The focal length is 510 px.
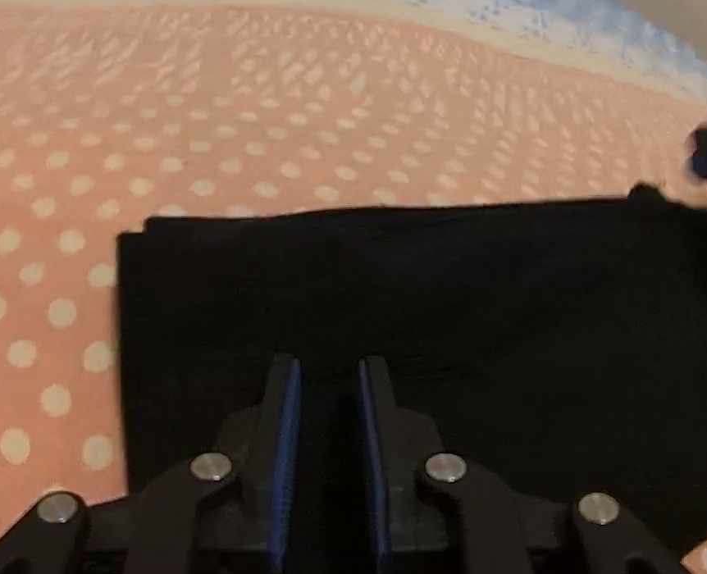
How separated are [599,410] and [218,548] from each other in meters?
0.122

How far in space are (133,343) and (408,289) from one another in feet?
0.248

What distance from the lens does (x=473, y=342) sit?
0.465 feet

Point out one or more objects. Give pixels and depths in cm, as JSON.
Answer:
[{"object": "black pants", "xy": [504, 341], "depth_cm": 14.5}]

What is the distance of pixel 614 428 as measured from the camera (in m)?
0.137

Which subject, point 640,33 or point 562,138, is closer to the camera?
point 562,138

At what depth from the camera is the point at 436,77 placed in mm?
305

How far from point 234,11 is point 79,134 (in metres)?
0.182

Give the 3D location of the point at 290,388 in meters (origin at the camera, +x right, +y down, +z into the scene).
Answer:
(-0.012, 0.020, 0.099)

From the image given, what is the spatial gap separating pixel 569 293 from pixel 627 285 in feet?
0.114

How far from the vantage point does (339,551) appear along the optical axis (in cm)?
9.9

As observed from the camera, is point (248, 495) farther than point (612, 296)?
No

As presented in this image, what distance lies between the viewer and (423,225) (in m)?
0.162

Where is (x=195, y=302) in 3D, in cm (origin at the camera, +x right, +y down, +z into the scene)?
(-4.0, 0.4, 12.3)

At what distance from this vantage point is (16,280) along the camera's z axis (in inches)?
5.23

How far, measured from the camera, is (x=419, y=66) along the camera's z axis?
0.310 metres

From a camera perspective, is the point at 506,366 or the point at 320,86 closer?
the point at 506,366

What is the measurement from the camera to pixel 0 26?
236 mm
